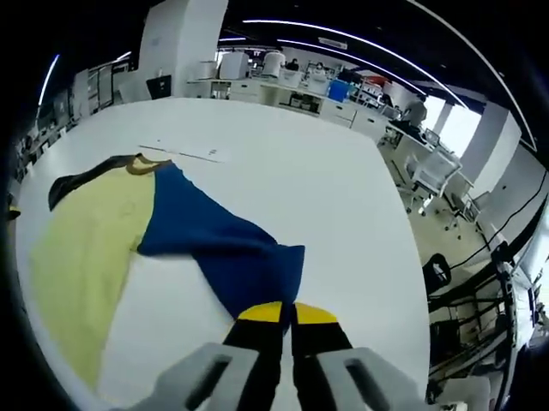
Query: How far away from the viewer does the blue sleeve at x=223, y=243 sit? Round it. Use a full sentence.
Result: The distance from the camera to the blue sleeve at x=223, y=243 is 21 centimeters.
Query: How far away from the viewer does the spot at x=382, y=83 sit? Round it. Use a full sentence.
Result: The distance from the camera to the spot at x=382, y=83 is 391 centimeters.
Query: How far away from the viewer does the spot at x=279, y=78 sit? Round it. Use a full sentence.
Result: The distance from the camera to the spot at x=279, y=78 is 168 centimeters.
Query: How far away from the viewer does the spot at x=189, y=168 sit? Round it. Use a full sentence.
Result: The distance from the camera to the spot at x=189, y=168 is 33 centimeters.
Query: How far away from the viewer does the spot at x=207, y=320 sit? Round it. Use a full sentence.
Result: The distance from the camera to the spot at x=207, y=320 is 16 centimeters.
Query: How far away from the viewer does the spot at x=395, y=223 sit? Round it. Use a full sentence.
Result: The distance from the camera to the spot at x=395, y=223 is 34 centimeters.
